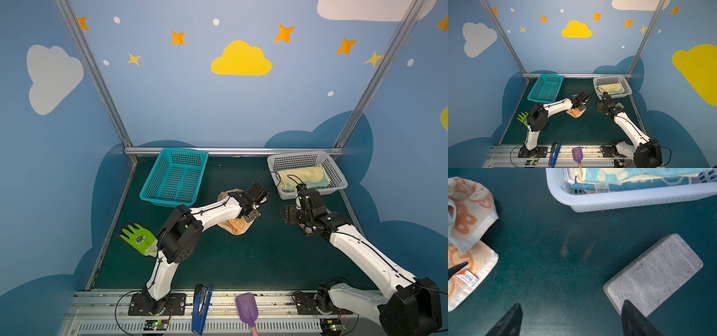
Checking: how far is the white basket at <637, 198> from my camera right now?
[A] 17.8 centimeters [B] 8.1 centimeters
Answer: [A] 17.8 centimeters
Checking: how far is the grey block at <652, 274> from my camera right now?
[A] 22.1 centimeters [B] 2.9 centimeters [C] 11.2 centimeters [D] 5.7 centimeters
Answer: [A] 22.1 centimeters
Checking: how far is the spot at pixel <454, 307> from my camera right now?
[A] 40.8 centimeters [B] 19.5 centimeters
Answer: [B] 19.5 centimeters
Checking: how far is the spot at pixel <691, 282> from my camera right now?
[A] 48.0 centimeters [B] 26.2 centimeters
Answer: [B] 26.2 centimeters
